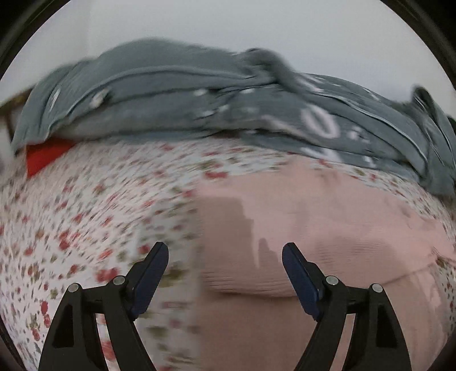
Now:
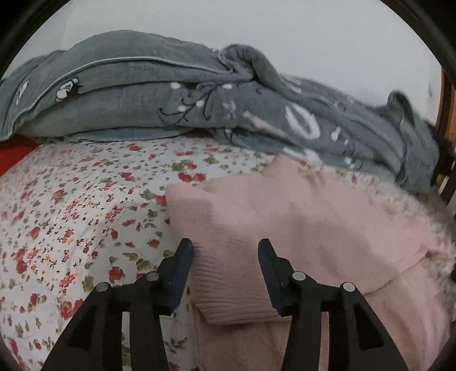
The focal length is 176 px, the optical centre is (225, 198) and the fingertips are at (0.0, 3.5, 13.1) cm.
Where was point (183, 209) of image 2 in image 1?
[206, 202]
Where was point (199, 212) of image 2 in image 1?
[220, 206]
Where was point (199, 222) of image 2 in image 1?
[219, 215]
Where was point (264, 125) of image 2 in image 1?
[283, 126]
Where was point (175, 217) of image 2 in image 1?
[199, 209]
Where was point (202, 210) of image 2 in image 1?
[223, 204]
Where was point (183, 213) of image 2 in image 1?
[206, 206]
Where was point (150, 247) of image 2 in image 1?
[175, 230]
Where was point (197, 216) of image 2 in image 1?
[218, 209]
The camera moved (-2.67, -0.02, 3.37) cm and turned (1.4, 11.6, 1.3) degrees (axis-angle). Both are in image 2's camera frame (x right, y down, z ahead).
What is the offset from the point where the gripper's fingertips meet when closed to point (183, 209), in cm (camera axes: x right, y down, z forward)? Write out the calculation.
Match in image 1: (206, 202)
Lens distortion: too large to triangulate
Depth by eye ≈ 15.2 cm
Right of the camera = (x − centre x) × depth / focal length = (183 − 225) × 15.2 / 176 = -3.6 cm
Down from the camera = (y − centre y) × depth / focal length = (209 − 198) × 15.2 / 176 = 0.9 cm
From the fingertips = (right, down, depth) − fingertips = (-3.6, 0.9, 15.2) − (0.0, 3.5, 13.1) = (-3.6, -2.6, 2.1) cm
Between the fingers? no
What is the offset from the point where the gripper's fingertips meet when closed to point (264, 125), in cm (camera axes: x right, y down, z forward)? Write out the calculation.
Match in image 1: (283, 126)
Lens distortion: too large to triangulate
Depth by eye ≈ 31.2 cm
Right of the camera ≈ 7.6 cm
Down from the camera ≈ -14.1 cm
From the fingertips = (right, down, depth) − fingertips = (7.6, -14.1, 31.2) − (0.0, 3.5, 13.1) = (7.6, -17.6, 18.1) cm
Between the fingers? no
